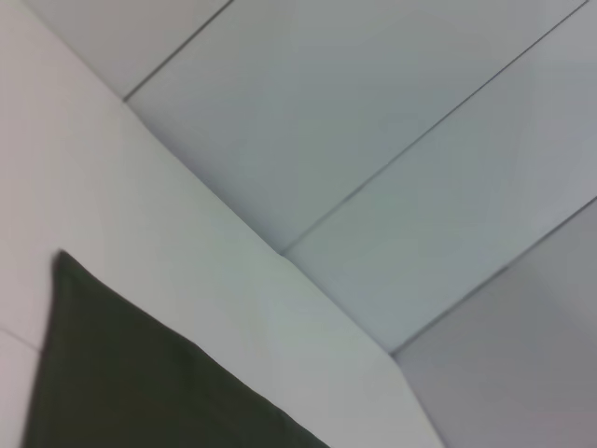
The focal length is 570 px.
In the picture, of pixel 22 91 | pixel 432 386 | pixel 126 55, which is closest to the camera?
pixel 22 91

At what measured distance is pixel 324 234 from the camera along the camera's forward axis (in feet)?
3.34

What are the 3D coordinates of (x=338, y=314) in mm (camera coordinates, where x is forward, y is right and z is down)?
(1058, 85, 162)

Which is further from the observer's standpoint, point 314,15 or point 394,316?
point 394,316

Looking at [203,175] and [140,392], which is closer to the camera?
[140,392]

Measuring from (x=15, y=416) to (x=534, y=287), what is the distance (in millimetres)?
987

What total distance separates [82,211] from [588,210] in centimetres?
95.7

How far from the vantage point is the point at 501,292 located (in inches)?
43.83

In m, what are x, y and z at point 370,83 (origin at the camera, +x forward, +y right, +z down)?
(0.909, 0.125, -0.230)

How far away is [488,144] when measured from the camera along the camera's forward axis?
999 millimetres

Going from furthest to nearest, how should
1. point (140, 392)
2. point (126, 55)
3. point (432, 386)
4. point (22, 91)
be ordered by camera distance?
1. point (432, 386)
2. point (126, 55)
3. point (22, 91)
4. point (140, 392)

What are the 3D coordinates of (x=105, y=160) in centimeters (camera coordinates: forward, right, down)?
(63.3, -20.6, -7.5)

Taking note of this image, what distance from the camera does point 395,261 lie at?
107.9 centimetres

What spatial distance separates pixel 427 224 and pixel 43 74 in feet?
2.26

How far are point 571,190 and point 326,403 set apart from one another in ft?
2.26

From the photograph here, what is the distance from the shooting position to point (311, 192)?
975 millimetres

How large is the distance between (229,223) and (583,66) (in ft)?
2.13

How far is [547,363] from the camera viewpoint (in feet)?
3.22

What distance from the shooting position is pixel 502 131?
0.99 m

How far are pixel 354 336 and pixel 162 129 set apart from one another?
50.2 cm

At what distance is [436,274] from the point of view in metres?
1.11

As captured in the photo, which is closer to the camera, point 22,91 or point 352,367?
point 22,91

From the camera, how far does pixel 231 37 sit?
2.761 feet
